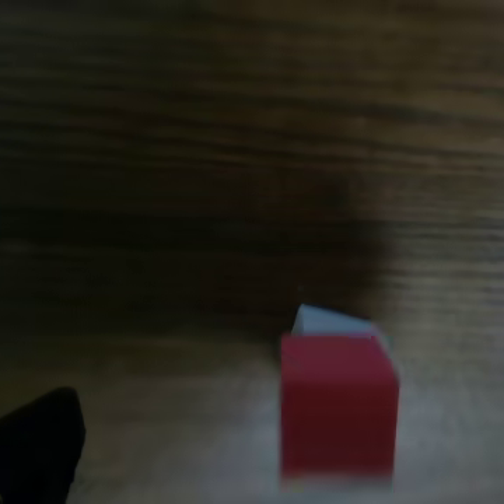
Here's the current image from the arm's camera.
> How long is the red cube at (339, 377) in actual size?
About 3.5 cm.
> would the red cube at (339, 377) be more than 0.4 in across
Yes.
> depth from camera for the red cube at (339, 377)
Somewhere near 9.7 cm.
